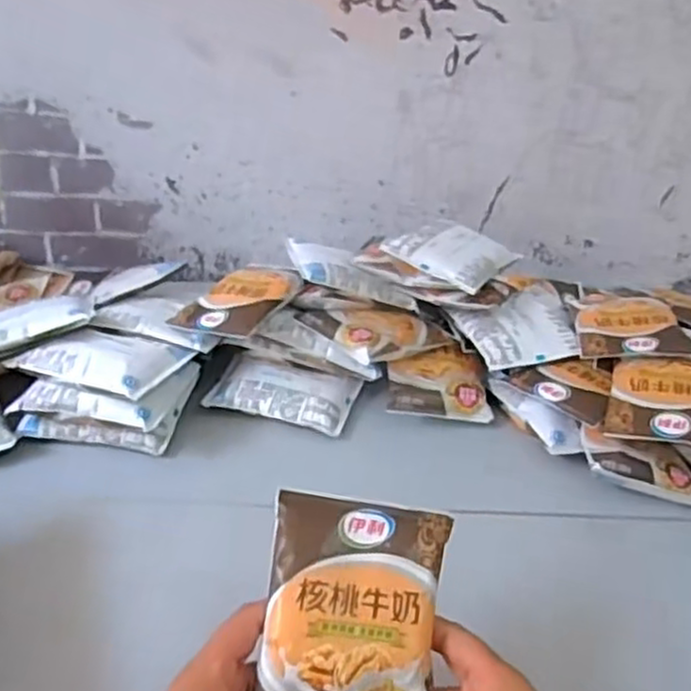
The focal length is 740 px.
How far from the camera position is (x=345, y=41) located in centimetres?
79.1

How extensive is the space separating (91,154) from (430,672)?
69.5 cm

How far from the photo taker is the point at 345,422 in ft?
2.20

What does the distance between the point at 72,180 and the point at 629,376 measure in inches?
25.91

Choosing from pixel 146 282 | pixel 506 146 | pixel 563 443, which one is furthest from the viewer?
pixel 506 146

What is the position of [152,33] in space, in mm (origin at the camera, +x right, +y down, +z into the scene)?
(-206, -333, 794)

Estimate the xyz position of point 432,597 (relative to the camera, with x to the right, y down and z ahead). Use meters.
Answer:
(0.047, 0.135, 0.405)

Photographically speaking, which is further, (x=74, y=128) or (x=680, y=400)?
(x=74, y=128)

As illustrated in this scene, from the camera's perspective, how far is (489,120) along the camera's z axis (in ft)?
2.72

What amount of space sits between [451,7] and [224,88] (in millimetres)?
262

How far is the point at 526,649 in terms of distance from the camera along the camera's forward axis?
51.3 centimetres

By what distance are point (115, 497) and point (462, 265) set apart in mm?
356

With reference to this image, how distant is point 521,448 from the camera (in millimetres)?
633

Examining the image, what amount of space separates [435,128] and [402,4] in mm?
138

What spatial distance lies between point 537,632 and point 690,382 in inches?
9.39

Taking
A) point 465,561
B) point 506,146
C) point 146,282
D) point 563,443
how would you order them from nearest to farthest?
1. point 465,561
2. point 563,443
3. point 146,282
4. point 506,146

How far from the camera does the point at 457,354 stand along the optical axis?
71.0 cm

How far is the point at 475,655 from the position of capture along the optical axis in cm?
39.6

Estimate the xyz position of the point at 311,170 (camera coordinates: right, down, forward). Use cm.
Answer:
(-4.0, -20.5, 86.6)

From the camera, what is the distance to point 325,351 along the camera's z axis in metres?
0.68

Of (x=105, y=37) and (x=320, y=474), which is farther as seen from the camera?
(x=105, y=37)

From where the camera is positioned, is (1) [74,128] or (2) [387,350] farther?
(1) [74,128]

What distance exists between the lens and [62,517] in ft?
1.96
